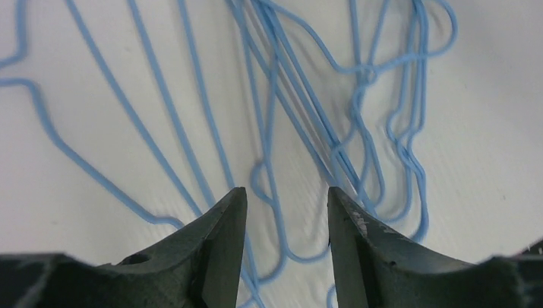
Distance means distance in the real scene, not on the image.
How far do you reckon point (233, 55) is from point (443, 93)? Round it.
around 17 cm
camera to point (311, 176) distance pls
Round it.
around 24 cm
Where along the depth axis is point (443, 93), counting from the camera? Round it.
around 26 cm
